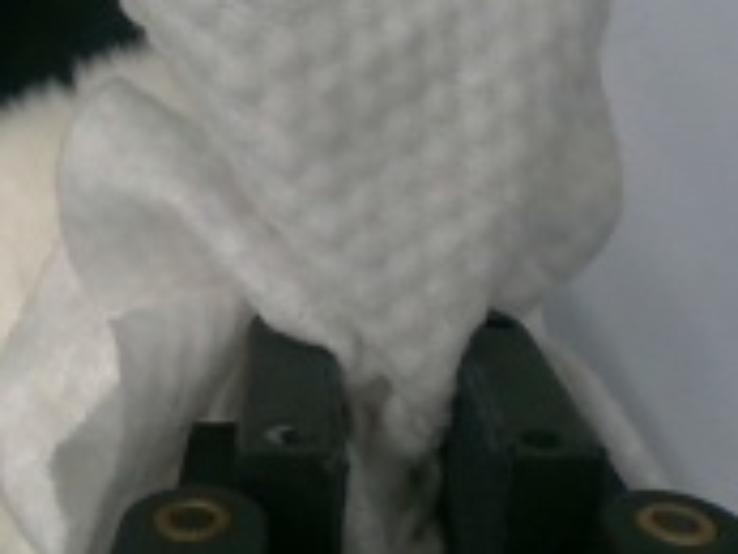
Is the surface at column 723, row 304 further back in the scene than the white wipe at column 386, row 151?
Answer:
yes
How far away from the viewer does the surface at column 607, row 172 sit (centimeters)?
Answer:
10.9cm
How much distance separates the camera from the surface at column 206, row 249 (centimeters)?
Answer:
9.2cm
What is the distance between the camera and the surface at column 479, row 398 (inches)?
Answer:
3.3in
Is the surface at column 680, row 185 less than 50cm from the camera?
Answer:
yes
